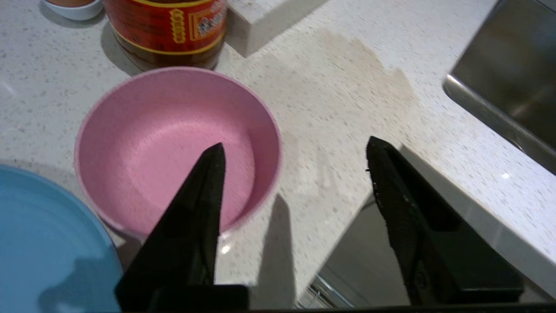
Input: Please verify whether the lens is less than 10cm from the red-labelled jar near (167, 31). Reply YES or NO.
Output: NO
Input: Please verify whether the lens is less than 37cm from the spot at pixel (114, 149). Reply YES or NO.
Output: YES
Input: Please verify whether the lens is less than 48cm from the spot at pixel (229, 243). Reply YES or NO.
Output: YES
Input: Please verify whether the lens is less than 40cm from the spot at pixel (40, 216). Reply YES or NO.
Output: YES
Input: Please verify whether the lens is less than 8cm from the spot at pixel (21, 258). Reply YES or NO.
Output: NO
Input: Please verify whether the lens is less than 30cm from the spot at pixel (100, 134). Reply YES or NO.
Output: YES
